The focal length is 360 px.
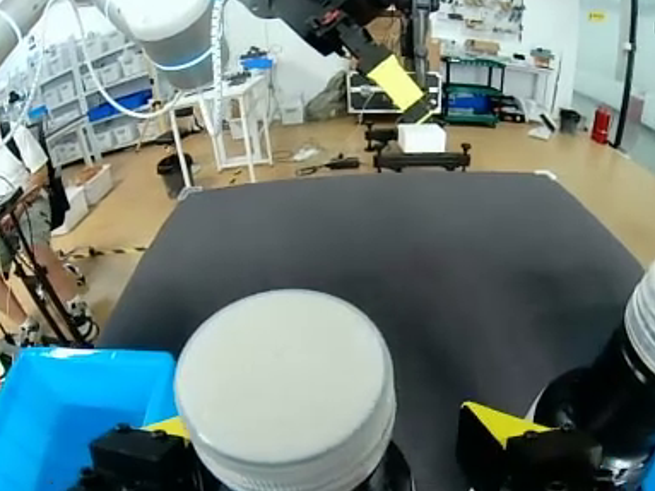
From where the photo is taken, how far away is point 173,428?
0.268 ft

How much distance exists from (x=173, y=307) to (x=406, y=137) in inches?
88.10

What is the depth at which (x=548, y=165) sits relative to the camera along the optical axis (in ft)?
8.501

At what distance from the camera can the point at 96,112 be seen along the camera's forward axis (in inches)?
140.42

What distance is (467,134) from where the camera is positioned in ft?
10.625

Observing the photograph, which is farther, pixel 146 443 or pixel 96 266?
pixel 96 266

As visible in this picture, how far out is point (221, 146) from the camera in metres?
2.757

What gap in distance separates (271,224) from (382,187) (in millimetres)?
188

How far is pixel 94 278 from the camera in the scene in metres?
1.754

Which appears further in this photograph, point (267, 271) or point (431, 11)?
point (431, 11)

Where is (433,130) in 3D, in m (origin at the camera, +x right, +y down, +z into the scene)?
(0.705, -0.798, 2.321)

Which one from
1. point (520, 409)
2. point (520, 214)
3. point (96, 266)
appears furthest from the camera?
point (96, 266)

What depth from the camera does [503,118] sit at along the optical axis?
364.0 cm

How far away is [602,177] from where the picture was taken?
7.904ft

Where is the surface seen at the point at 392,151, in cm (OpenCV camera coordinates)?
(44.0, -66.0, 243.6)

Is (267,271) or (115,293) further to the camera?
(115,293)

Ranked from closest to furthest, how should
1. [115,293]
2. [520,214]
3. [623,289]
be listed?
[623,289]
[520,214]
[115,293]

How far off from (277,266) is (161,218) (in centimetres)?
211.1

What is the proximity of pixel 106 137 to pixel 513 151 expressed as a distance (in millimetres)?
4522

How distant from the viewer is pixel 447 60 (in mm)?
3264

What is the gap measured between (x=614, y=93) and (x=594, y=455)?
469.6 centimetres

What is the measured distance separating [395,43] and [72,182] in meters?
2.826

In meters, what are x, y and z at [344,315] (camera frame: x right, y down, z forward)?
(0.003, 0.013, 0.069)
